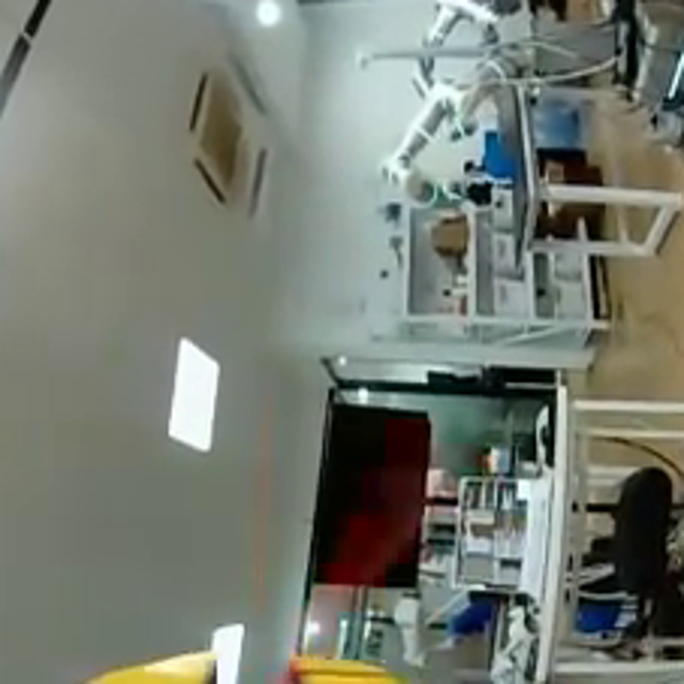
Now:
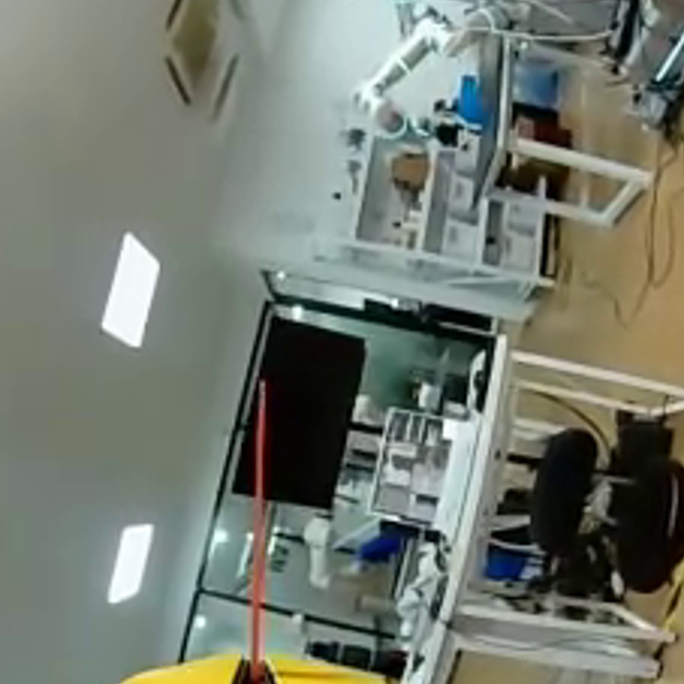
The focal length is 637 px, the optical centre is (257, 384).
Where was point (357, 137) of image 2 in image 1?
[394, 211]
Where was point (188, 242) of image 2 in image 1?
[245, 340]
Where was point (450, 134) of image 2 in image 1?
[482, 192]
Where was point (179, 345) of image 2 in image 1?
[247, 444]
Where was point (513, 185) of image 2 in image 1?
[553, 233]
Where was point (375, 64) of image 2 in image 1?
[397, 136]
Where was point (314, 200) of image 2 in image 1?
[363, 281]
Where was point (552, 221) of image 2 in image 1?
[597, 262]
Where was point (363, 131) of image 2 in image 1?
[398, 204]
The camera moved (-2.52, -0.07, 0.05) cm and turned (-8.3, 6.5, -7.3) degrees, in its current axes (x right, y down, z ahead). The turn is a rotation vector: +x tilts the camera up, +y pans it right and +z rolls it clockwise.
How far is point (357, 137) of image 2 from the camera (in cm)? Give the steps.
Same point in image 1: (394, 211)
Lens distortion: too large to triangulate
Depth by eye ≈ 455.1 cm
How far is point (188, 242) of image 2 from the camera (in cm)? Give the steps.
Same point in image 1: (245, 340)
Lens distortion: small
With the camera's turn undone = (245, 340) rotated by (8.3, -6.5, 7.3) degrees = (183, 239)
Shift in x = 183 - 188 = -5 px, too small to triangulate
Depth by eye ≈ 429.3 cm
